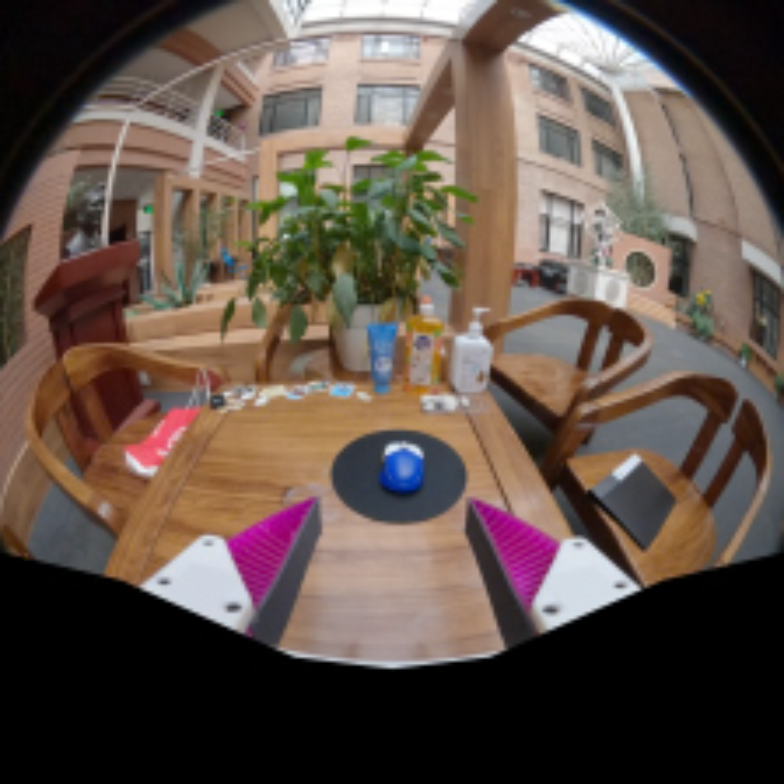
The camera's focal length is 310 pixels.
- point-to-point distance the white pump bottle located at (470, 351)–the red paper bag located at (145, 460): 86.8 centimetres
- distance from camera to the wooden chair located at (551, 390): 108.9 centimetres
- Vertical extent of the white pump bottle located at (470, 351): 17.5 centimetres
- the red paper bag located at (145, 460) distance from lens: 58.5 centimetres
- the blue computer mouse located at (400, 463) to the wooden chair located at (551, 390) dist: 89.9 centimetres
